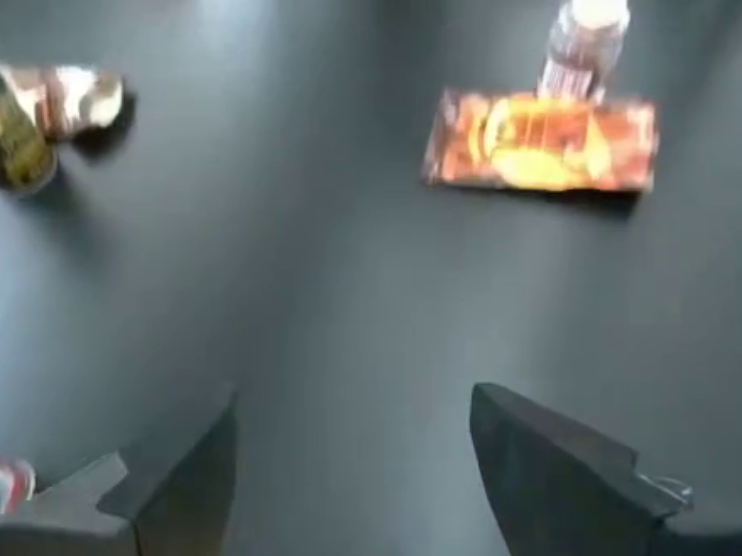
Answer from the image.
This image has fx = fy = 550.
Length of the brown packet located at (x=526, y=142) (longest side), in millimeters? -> About 124 mm
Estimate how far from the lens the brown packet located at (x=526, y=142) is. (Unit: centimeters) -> About 32.7 cm
